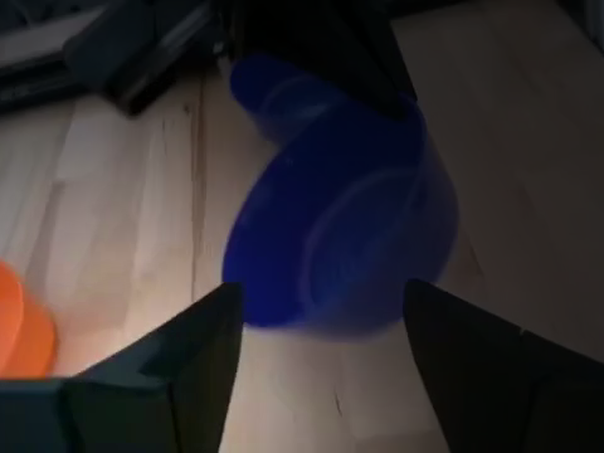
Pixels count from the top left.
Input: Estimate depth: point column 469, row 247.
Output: ~0.260 m.
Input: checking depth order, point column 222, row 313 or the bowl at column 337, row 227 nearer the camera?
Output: Point column 222, row 313.
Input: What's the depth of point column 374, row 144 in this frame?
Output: ~0.197 m.
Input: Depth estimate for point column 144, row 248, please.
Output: ~0.305 m.
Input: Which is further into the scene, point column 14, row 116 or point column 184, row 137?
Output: Point column 14, row 116.
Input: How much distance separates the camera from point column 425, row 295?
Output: ~0.093 m.
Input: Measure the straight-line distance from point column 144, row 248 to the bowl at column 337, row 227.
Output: ~0.168 m.
